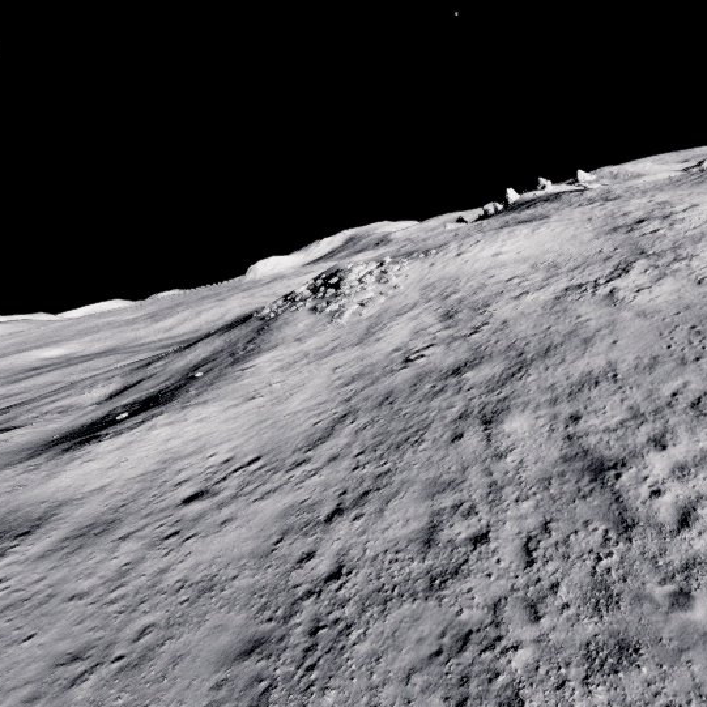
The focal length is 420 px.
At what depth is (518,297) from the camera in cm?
2296

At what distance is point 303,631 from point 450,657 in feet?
9.47

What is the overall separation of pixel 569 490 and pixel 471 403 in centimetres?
510

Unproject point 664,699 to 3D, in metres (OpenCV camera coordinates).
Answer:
(4.32, 4.83, 6.17)

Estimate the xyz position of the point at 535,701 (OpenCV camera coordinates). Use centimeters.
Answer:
(268, 516, 648)

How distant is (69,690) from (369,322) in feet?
71.2

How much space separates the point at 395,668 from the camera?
7.36 meters

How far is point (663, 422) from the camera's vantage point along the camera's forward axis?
37.8 ft

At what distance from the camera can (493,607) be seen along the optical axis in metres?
8.06

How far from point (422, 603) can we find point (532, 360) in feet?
35.9

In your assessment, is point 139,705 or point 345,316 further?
point 345,316

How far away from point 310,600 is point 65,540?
9.61 metres

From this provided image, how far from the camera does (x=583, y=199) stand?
5046cm

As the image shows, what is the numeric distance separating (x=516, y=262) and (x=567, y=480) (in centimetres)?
2046

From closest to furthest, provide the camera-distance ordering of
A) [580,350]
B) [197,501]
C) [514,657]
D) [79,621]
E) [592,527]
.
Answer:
1. [514,657]
2. [592,527]
3. [79,621]
4. [197,501]
5. [580,350]

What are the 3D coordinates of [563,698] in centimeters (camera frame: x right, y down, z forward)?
(308, 507, 643)

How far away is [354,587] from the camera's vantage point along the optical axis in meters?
9.23

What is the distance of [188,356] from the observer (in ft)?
122

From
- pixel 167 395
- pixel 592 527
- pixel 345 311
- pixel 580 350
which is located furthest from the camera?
pixel 345 311

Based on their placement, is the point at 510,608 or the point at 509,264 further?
the point at 509,264

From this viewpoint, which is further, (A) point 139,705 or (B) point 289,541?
(B) point 289,541

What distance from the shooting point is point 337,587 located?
933 cm

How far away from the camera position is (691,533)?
852 cm
